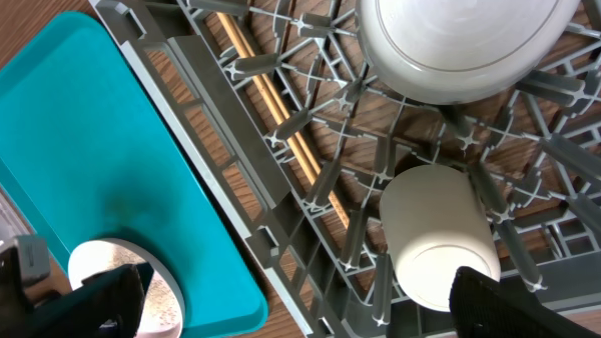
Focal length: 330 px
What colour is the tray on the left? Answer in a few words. teal
In terms of distance from the camera, by what margin does the point at (x=458, y=140) exceed the grey-white bowl near (x=467, y=36), in inches? Tell me briefly. My estimate is 4.3 inches.
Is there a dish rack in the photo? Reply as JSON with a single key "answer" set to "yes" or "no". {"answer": "yes"}
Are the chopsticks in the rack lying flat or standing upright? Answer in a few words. lying flat
